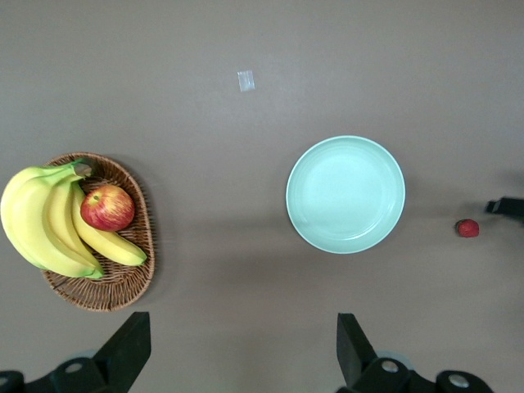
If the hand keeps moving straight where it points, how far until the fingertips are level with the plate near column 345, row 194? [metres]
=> 0.385 metres
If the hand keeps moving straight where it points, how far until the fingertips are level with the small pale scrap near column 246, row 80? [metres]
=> 0.378 metres
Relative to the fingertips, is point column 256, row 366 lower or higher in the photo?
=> lower
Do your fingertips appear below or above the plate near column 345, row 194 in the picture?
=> below
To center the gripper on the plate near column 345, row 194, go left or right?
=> right
